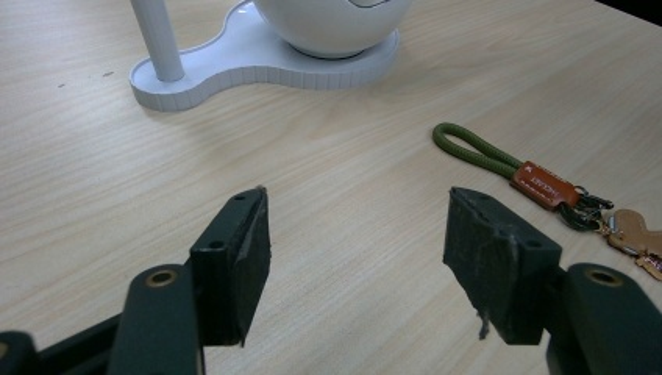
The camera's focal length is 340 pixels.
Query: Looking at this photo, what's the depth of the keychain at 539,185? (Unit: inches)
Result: 8.7in.
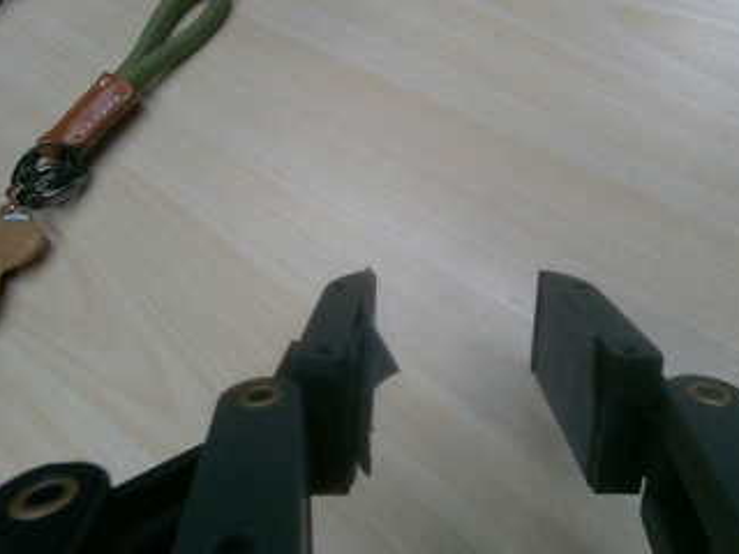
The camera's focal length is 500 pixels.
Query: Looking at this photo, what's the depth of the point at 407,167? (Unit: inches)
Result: 6.3in.
